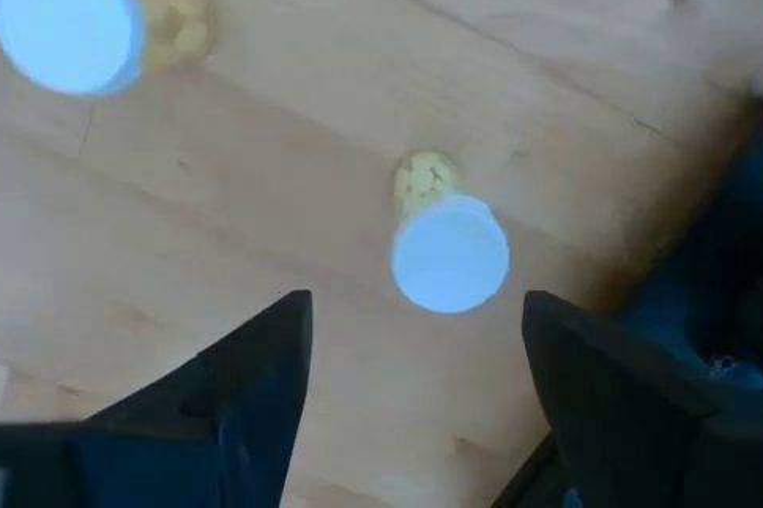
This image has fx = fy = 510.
<question>Project the fingertip-to-yellow bottle near <448, 253> vector onto the approach axis: how long is it in millimetres? Reply in plain English.</question>
<answer>Roughly 8 millimetres.</answer>
<question>Which way and how far, horizontally and vertically, to line the fingers up with the yellow bottle near <448, 253> in millimetres? Reply in plain English.</question>
<answer>About 5 millimetres right and 10 millimetres up.</answer>
